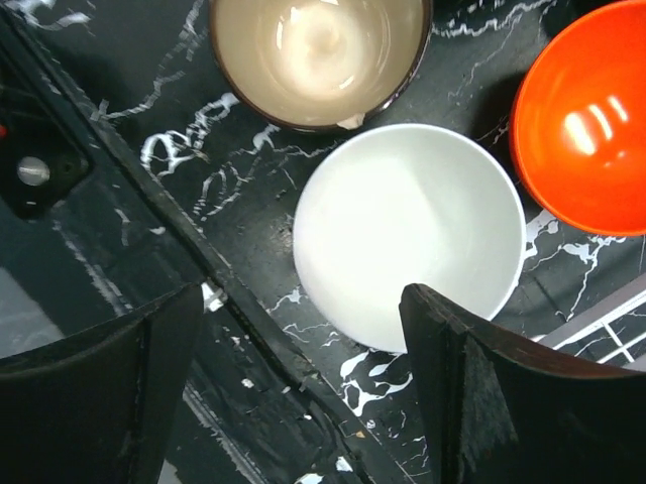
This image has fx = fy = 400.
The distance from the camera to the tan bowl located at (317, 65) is 0.245 m.
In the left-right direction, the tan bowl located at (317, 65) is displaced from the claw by 0.007 m to the right.
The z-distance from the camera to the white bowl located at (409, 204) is 0.248 m.
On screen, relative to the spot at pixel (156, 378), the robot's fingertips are higher.
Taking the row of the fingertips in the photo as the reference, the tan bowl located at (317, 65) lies above it.
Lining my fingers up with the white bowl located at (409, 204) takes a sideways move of 0.063 m to the right.
